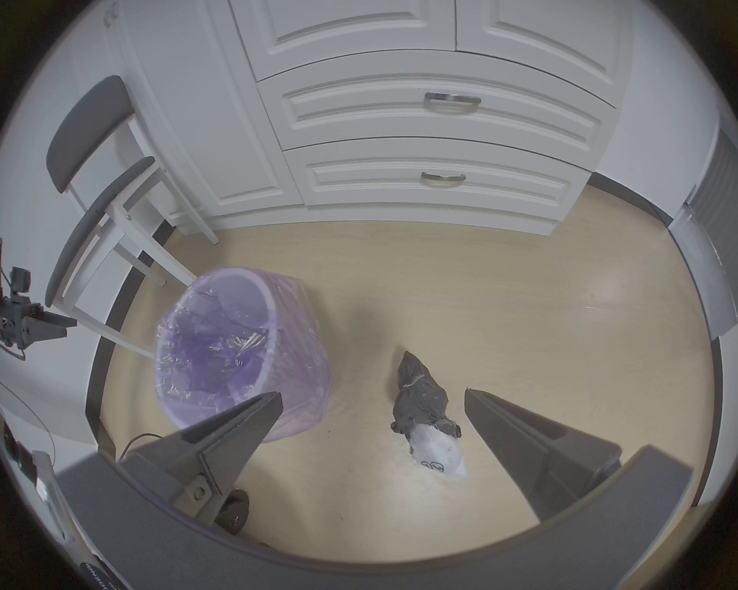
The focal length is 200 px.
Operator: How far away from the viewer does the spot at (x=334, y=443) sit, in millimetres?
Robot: About 336 millimetres
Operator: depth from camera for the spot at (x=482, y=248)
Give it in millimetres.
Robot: About 514 millimetres
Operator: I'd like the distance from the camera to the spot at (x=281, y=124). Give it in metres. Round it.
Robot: About 0.35 metres
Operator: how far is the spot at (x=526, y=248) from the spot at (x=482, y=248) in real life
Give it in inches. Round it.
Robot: About 6 inches
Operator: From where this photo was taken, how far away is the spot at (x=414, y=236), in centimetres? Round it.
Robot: About 56 centimetres
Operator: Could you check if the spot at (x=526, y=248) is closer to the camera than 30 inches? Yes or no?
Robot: Yes
